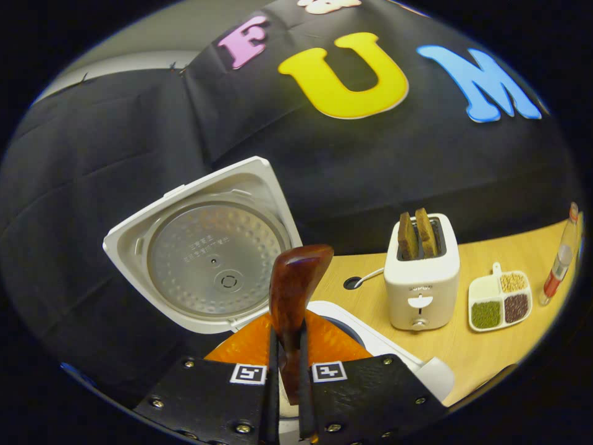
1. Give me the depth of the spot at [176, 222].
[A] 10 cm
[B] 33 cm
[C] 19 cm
C
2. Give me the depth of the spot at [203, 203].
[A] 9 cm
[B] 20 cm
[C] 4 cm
B
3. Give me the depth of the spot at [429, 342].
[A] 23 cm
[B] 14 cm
A
